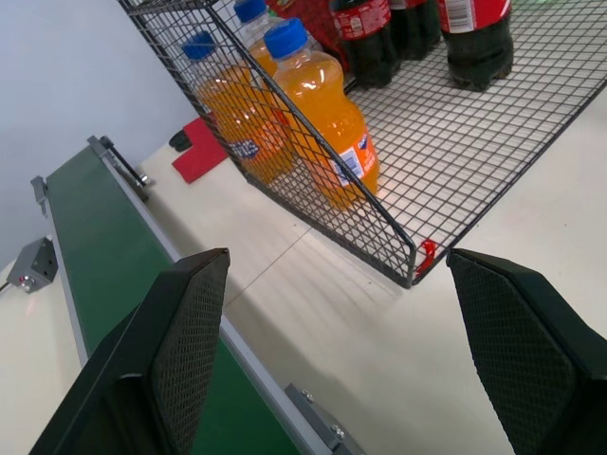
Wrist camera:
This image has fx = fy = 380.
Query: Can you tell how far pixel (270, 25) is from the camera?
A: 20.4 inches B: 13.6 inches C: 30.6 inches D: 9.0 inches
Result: B
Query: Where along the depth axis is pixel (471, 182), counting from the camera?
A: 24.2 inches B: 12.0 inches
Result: B
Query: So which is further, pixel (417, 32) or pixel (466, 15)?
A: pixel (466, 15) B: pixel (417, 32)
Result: B
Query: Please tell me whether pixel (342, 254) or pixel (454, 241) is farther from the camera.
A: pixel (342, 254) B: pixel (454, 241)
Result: A
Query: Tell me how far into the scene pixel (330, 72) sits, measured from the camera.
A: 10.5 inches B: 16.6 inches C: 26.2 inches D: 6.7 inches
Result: A
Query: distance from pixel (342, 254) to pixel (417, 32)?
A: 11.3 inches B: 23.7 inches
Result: A
